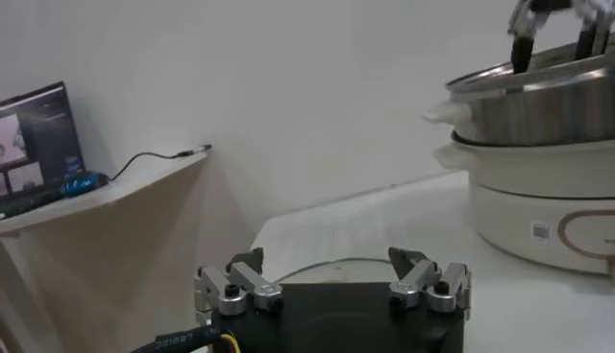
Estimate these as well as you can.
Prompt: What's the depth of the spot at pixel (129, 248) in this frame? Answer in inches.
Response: Estimated at 35.0 inches.

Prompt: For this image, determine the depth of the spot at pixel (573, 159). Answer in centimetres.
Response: Around 28.9 centimetres.

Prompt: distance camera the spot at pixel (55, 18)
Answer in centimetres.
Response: 75.1 centimetres from the camera.

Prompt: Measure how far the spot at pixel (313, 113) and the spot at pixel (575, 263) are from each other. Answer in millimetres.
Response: Approximately 546 millimetres.

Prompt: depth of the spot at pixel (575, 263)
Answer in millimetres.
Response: Approximately 317 millimetres.

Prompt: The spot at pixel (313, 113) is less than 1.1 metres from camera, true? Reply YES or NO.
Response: YES

